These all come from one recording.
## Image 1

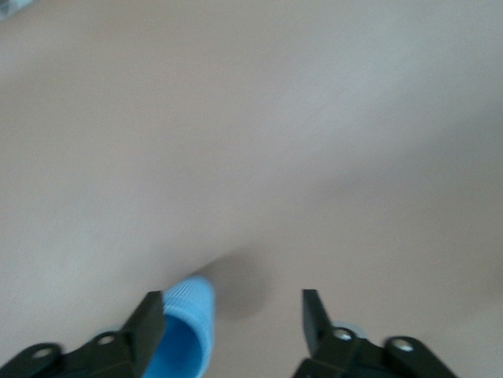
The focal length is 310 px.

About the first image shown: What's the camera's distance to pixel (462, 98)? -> approx. 384 mm
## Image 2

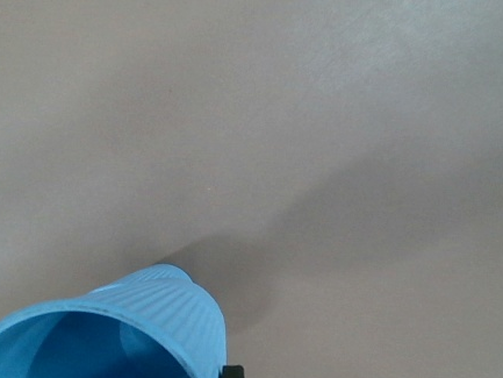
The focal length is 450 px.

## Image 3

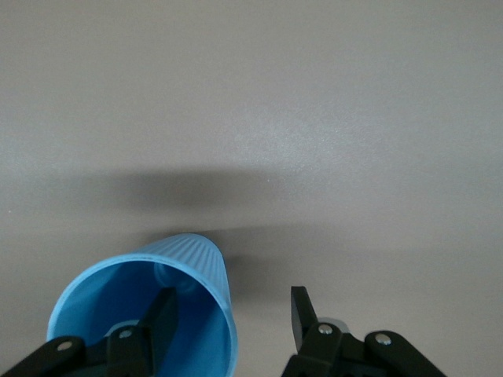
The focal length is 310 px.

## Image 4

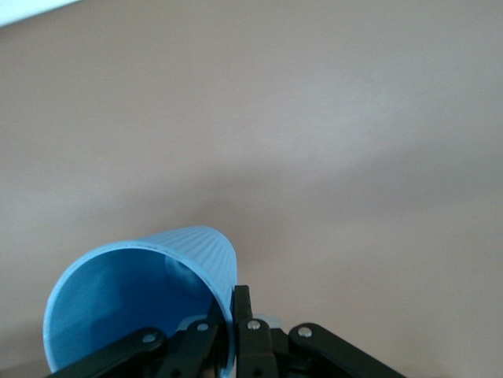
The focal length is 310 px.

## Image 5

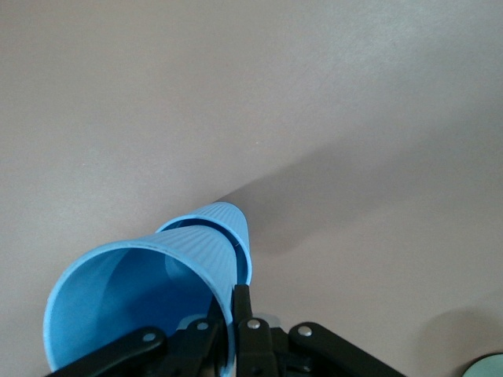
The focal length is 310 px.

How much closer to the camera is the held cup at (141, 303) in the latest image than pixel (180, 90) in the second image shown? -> 159 mm
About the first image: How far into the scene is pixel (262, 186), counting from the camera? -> approx. 395 mm
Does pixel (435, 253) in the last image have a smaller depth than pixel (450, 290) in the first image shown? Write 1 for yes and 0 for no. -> 1
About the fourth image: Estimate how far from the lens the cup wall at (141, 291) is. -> approx. 204 mm
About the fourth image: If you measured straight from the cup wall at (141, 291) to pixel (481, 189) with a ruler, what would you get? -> approx. 407 mm
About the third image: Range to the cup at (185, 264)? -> approx. 142 mm
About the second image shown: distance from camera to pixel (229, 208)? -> approx. 361 mm
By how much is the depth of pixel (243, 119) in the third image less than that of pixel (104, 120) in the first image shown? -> 164 mm
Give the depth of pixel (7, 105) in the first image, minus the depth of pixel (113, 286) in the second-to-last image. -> 215 mm
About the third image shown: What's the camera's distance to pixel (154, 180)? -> approx. 231 mm
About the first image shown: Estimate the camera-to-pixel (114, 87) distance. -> approx. 390 mm
